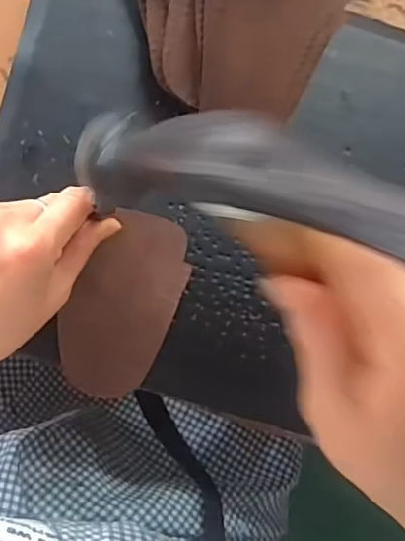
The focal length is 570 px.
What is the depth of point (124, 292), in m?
0.384
